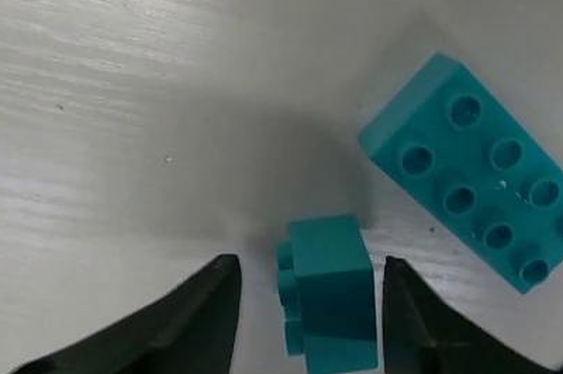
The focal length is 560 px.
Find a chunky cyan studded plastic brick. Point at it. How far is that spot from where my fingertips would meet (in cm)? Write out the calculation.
Where the fingertips would meet: pixel (301, 270), depth ≈ 14.9 cm
Chunky cyan studded plastic brick: pixel (444, 139), depth ≈ 13.5 cm
Ahead = object depth - fingertip depth = 13.5 - 14.9 = -1.4 cm
Right of the fingertips ≈ 3.5 cm
Down from the fingertips ≈ -3.4 cm
Distance = √(ahead² + right² + down²) = √((-1.4)² + 3.5² + (-3.4)²) = 5.1 cm
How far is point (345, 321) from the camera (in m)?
0.137
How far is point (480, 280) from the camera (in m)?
0.176
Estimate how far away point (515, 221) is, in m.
0.146
